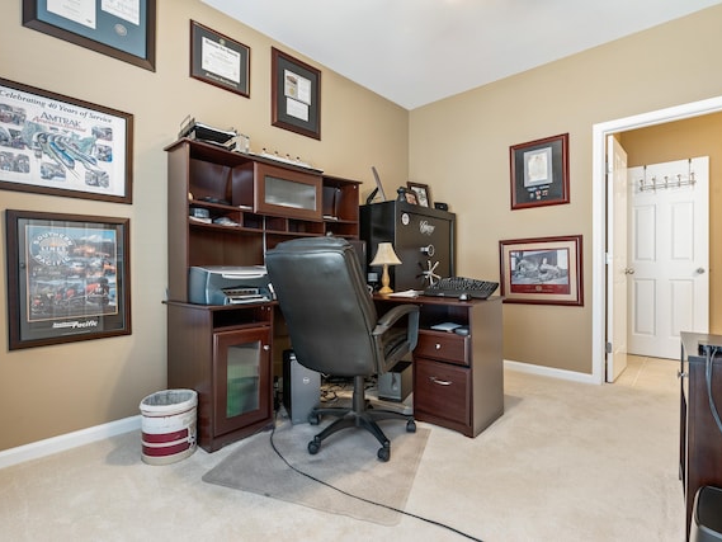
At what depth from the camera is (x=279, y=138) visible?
302 cm

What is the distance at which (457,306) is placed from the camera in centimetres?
241

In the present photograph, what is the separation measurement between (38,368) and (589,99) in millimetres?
4311

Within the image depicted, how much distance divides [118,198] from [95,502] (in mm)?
1561

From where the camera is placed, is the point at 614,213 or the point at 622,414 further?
the point at 614,213

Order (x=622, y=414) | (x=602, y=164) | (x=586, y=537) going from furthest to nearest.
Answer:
(x=602, y=164), (x=622, y=414), (x=586, y=537)

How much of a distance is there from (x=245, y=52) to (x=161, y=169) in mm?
1150

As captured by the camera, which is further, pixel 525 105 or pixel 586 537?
pixel 525 105

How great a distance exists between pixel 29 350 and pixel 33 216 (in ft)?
2.26

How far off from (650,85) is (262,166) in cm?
302

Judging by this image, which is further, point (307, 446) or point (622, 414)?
point (622, 414)

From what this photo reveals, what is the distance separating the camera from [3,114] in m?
1.79

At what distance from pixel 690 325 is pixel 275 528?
443 cm

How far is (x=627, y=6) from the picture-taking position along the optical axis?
8.76 ft

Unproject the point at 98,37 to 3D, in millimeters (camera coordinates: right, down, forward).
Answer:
(-1489, -1322, 2068)

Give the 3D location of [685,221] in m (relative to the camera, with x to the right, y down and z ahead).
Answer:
(3.32, -0.51, 3.87)

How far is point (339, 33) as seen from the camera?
290 cm

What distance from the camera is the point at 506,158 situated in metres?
3.65

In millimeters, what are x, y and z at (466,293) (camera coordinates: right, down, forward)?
(656, 143, 2334)

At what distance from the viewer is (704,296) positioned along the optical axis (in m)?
3.76

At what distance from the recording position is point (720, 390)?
1176 millimetres

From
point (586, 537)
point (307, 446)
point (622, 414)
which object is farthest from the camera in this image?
point (622, 414)

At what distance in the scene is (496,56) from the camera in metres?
3.27
